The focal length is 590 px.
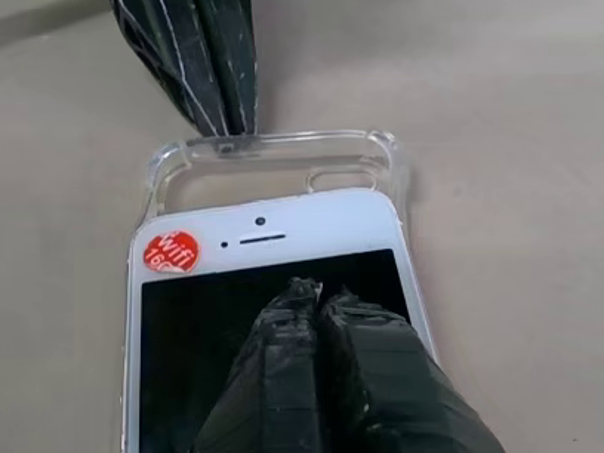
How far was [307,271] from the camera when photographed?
11.9cm

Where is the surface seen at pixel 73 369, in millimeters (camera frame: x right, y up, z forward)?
(-47, -29, 116)

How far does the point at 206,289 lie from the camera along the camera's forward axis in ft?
0.386

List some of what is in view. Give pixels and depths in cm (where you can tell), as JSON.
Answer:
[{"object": "clear plastic phone case", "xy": [236, 162]}, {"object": "white smartphone", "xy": [267, 236], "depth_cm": 12.3}]

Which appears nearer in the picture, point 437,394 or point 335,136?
point 437,394

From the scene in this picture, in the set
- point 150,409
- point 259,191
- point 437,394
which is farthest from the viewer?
point 259,191

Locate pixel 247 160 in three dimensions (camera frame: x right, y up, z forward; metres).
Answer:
(-0.013, 0.016, 0.140)

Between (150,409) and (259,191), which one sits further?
(259,191)

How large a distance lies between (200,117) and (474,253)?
6.8 cm

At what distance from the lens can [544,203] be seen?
13.2 centimetres

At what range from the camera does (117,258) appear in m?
0.130

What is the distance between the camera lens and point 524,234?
0.128 m

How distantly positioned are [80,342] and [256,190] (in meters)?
0.052

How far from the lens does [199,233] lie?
0.124 meters

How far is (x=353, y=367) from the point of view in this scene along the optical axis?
6.9cm

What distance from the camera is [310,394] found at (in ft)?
0.214

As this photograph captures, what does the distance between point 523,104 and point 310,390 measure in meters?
0.107
